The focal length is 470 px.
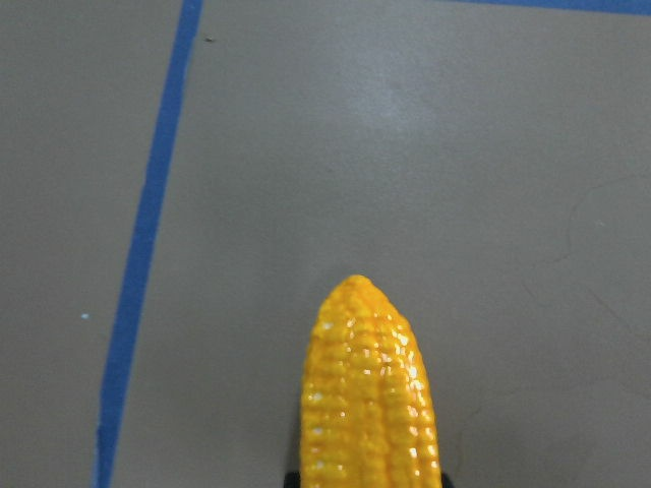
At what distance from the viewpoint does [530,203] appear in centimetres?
20.3

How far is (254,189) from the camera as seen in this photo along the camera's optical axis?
0.205 meters

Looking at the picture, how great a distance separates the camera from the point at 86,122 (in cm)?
21.4

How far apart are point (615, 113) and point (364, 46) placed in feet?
0.397

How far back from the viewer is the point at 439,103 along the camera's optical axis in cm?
21.8

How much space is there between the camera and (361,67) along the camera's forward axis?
0.223 meters

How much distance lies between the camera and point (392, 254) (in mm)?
197

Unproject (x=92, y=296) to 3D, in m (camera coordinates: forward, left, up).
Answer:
(0.191, 0.095, -0.022)

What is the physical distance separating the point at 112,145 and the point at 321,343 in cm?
13.5

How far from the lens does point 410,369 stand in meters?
0.145

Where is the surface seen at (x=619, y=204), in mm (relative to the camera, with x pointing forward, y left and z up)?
(203, -128, 16)

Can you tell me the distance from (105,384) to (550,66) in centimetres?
24.2

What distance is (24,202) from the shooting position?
20.3 cm

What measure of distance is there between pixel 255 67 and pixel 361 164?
0.231ft

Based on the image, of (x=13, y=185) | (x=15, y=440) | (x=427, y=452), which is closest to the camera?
(x=427, y=452)

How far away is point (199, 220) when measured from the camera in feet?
0.659

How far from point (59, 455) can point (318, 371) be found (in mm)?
108

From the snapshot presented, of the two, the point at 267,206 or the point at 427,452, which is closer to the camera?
the point at 427,452

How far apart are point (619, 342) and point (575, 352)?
0.062 ft

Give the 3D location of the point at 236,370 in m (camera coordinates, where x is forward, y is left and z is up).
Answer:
(0.183, 0.035, -0.050)

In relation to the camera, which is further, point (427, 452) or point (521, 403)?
point (521, 403)

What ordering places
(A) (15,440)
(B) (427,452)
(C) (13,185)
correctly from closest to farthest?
1. (B) (427,452)
2. (A) (15,440)
3. (C) (13,185)

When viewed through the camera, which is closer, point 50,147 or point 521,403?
point 521,403
